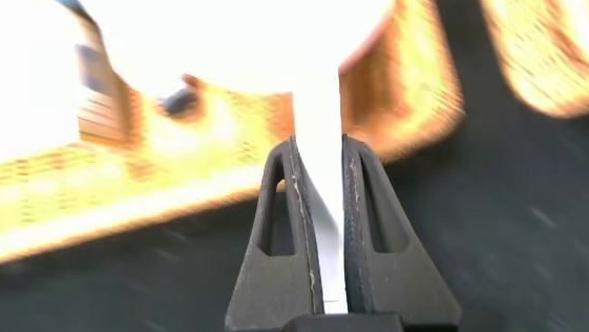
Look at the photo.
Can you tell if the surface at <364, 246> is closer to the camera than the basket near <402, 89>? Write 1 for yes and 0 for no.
1
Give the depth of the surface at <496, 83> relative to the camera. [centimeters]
Approx. 25.5 cm.
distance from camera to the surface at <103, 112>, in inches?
Approx. 9.0 in.
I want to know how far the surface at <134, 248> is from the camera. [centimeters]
Approx. 25.6 cm.
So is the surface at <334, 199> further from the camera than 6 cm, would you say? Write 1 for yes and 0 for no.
1
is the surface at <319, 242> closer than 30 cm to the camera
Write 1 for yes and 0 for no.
1
